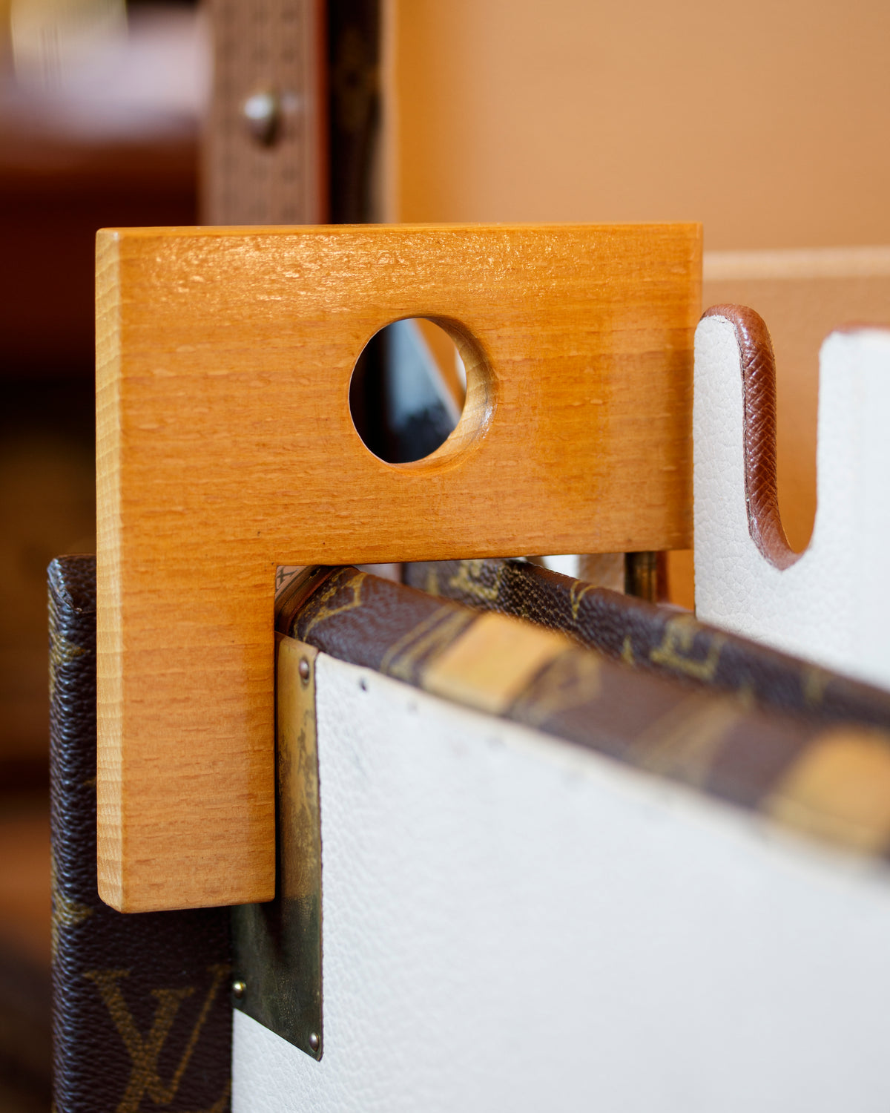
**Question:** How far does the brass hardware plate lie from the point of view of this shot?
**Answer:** 29.7 cm

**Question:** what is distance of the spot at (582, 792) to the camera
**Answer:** 23.1 cm

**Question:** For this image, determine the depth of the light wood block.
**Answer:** 29.8 cm

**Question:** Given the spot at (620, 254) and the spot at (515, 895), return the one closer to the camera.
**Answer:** the spot at (515, 895)

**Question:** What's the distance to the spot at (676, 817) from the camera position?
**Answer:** 22.2 cm

